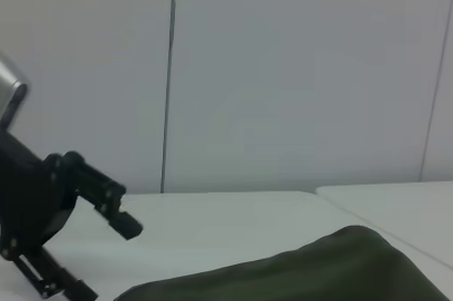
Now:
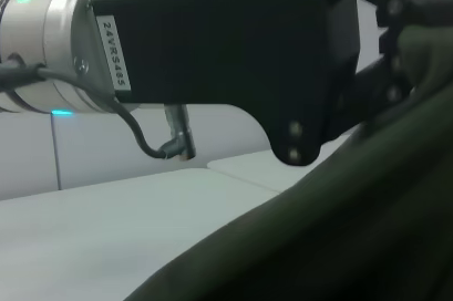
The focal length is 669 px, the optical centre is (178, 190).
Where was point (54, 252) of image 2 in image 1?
[147, 261]
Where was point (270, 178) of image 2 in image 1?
[383, 217]
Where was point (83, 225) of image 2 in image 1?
[180, 236]
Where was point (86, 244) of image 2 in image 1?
[180, 257]
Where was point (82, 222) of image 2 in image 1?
[179, 233]
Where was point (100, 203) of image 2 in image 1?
[200, 214]
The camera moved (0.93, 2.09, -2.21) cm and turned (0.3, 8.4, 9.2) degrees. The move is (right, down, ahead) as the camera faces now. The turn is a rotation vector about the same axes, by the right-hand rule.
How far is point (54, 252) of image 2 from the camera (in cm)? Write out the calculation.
Match in image 1: (147, 261)
Lens distortion: small
Corrected for the turn = (147, 261) rotated by (-0.3, -8.4, -9.2) degrees = (60, 278)
Disparity in y = 278 − 252 = 26 px
Pixels from centre = 278 − 190 = 88 px
Depth = (focal length × move down − pixels from centre × move ahead) ÷ disparity = (669 × 2.09 − 88 × (-2.21)) ÷ 26 = (1398.21 − (-194.48)) ÷ 26 = 1592.69 ÷ 26 = 61.3 cm
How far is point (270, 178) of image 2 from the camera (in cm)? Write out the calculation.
Match in image 1: (383, 217)
Lens distortion: small
Corrected for the turn = (383, 217) rotated by (-0.3, -8.4, -9.2) degrees = (282, 195)
Disparity in y = 195 − 178 = 17 px
Pixels from centre = 195 − 190 = 5 px
Depth = (focal length × move down − pixels from centre × move ahead) ÷ disparity = (669 × 2.09 − 5 × (-2.21)) ÷ 17 = (1398.21 − (-11.05)) ÷ 17 = 1409.26 ÷ 17 = 82.9 cm
